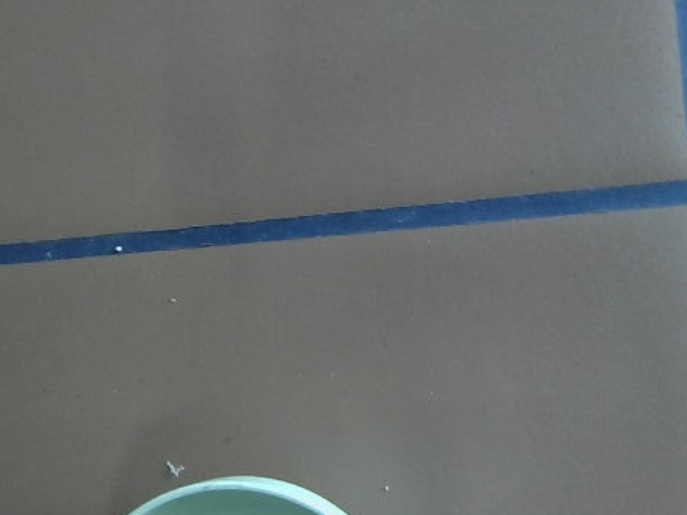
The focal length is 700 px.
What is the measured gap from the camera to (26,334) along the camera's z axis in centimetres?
32.3

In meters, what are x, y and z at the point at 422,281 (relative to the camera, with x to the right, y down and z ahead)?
(0.034, 0.010, 0.305)

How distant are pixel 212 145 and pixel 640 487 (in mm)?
233

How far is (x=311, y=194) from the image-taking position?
0.309 meters

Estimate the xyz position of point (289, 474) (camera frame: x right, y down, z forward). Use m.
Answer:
(-0.024, 0.097, 0.312)

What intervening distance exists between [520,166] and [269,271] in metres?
0.117

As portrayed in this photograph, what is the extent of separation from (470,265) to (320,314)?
2.68 inches

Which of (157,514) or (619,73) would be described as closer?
(157,514)

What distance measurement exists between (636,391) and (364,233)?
12.9cm

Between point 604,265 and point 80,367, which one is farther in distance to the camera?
point 80,367

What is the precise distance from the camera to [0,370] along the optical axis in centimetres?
32.4

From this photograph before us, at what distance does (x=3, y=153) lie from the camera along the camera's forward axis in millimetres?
323

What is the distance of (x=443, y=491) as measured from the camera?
305 mm

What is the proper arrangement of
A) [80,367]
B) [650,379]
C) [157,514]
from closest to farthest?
[157,514] → [650,379] → [80,367]

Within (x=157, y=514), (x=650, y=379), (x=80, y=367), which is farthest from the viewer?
(x=80, y=367)

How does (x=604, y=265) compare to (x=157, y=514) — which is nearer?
(x=157, y=514)

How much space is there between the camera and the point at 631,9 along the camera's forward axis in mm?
295

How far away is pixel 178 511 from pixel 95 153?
0.164m

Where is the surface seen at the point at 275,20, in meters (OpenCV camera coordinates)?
(-0.031, -0.107, 0.310)

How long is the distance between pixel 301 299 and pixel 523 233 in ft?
0.326

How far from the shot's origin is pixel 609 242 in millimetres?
297

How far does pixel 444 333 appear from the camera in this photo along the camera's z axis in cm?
30.4

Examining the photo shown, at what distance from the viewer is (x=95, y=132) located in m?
0.319
